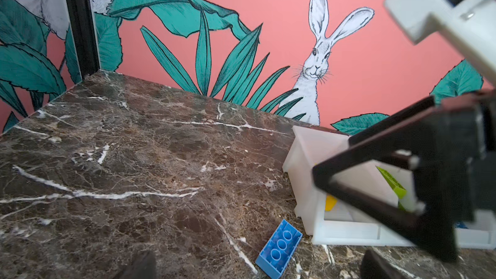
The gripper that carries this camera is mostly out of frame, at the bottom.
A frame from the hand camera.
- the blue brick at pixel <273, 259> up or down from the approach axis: down
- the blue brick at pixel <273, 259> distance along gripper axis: 0.101 meters
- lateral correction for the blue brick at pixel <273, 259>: right
